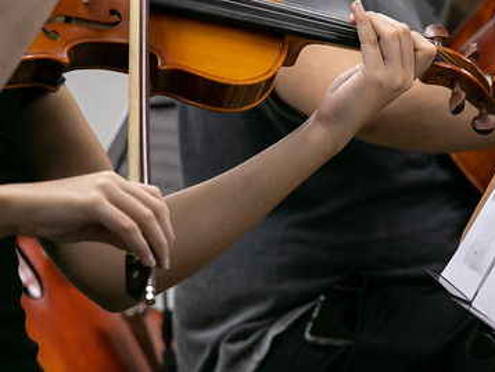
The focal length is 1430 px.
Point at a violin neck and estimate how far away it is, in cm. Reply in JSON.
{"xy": [247, 10], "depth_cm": 133.6}
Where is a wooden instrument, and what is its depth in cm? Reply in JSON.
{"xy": [221, 36], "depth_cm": 132.9}
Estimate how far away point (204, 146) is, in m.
1.612
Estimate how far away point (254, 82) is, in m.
1.309
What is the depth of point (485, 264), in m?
1.208
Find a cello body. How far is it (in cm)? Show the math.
Pixel: (74, 322)
Endpoints: (18, 246), (146, 371)
Span in the image = √((146 − 18)² + (371 − 246)²) = 179 px
True span ≈ 21.2 cm
Distance from the camera = focal length × true span ÷ span in the image = 1430 × 21.2 ÷ 179 = 169.4 cm
